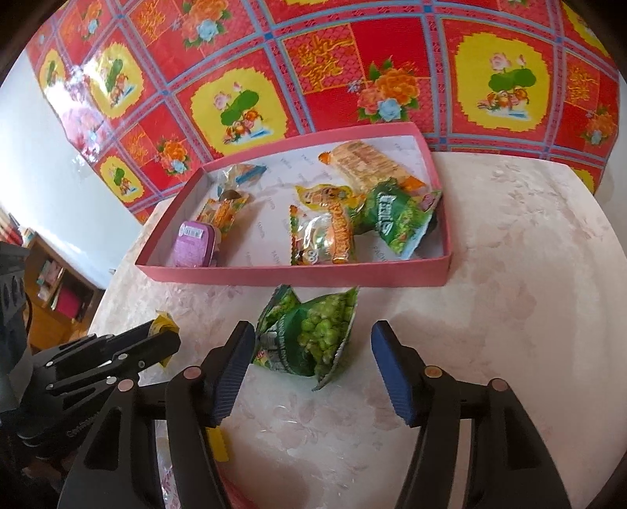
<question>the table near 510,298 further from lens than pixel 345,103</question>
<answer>Nope</answer>
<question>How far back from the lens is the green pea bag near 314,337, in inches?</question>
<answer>I'd say 4.4 inches.</answer>
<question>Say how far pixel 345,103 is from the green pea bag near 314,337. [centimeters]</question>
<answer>Roughly 22.0 centimeters.</answer>
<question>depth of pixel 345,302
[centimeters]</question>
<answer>Approximately 11.4 centimeters.</answer>
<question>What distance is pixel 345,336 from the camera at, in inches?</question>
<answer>About 4.4 inches from the camera.</answer>
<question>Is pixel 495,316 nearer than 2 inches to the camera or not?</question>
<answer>Nope</answer>
